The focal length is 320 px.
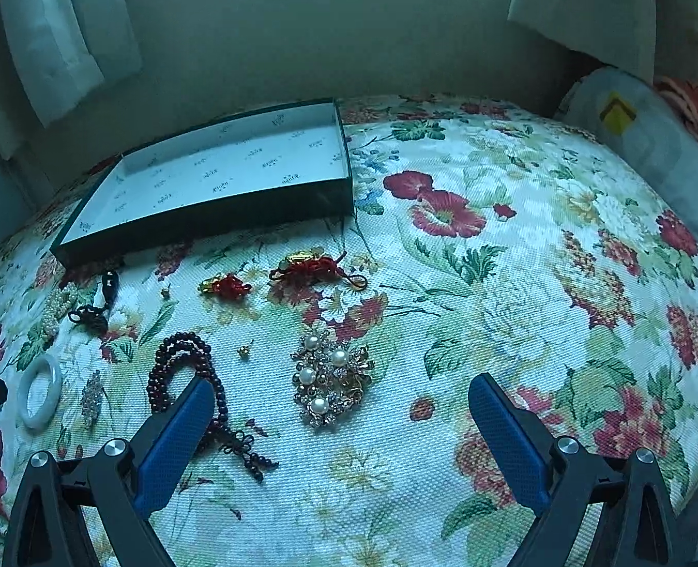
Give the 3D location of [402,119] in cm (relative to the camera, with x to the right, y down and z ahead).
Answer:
(8.0, -24.3, 42.2)

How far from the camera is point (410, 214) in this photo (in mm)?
250

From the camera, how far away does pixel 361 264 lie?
21.9 centimetres

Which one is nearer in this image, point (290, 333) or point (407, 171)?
point (290, 333)

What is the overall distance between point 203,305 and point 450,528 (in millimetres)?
205

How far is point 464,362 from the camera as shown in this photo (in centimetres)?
16.7

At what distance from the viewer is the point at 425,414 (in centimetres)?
15.0

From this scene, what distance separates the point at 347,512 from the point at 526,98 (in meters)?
0.817

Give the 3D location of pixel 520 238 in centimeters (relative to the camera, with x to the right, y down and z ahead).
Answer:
(13.7, -3.7, 22.6)

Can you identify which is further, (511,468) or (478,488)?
(478,488)

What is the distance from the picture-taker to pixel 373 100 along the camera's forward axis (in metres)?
0.486

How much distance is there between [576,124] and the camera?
1.534 feet

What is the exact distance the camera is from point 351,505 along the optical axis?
4.82 inches

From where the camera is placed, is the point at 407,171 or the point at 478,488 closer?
the point at 478,488

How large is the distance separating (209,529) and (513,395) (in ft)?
0.584

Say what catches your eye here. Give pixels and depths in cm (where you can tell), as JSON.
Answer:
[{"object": "empty dark tray", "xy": [214, 215], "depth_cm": 23.7}, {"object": "dark bead bracelet", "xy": [182, 365]}, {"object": "flowered cloth", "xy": [518, 307], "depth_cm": 18.6}]

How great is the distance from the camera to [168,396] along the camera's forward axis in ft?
0.527

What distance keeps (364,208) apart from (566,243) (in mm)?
176
